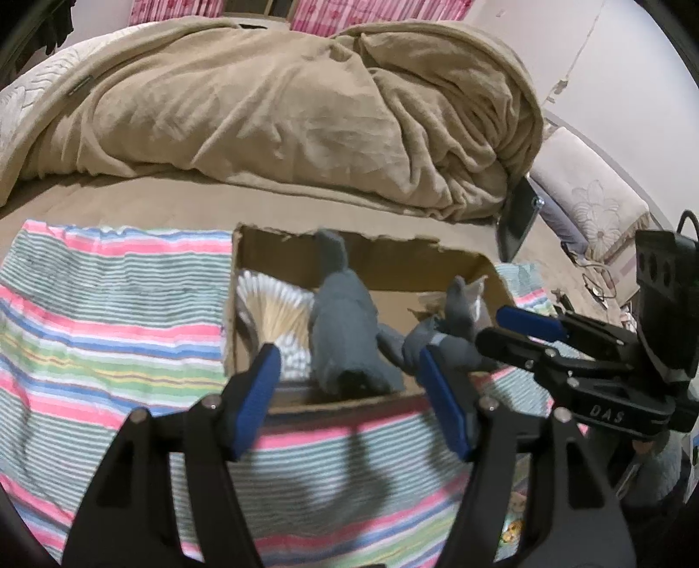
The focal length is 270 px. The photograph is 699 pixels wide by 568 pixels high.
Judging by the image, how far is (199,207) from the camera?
29.9cm

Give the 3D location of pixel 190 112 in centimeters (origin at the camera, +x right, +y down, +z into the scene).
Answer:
(-20.4, -22.1, 25.0)

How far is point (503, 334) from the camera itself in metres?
0.138

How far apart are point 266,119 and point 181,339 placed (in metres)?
0.285

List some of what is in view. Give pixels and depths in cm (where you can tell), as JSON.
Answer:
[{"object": "beige blanket", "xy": [284, 118], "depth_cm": 30.6}, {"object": "plain grey glove", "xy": [343, 332], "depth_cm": 14.7}, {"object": "striped cloth", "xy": [109, 315]}, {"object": "open cardboard box", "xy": [437, 271], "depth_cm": 26.7}]

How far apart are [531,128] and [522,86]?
0.113 meters

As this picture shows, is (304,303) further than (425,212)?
No

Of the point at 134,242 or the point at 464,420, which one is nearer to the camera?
the point at 464,420

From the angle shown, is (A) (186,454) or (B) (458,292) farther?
(B) (458,292)

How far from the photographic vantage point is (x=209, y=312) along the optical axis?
0.197 meters

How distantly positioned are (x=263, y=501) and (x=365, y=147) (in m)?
0.424

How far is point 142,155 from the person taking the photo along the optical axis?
265 mm

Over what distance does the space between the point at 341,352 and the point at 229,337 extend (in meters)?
0.061

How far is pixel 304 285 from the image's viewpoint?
235 mm

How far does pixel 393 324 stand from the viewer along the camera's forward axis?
25.3cm

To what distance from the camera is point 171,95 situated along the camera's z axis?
0.750 feet

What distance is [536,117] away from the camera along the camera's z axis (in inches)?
14.38

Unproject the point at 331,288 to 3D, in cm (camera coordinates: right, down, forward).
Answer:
(-1.1, 0.4, 17.9)
